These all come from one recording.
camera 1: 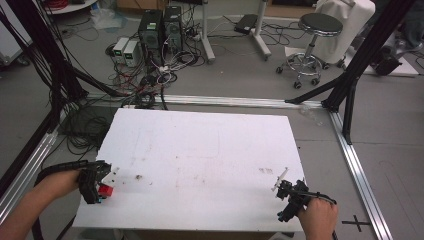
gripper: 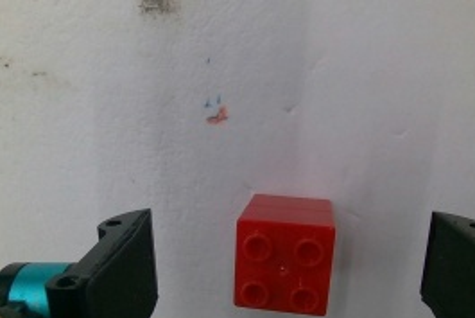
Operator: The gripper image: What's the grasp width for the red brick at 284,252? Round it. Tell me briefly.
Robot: Around 3 cm, I'd say.
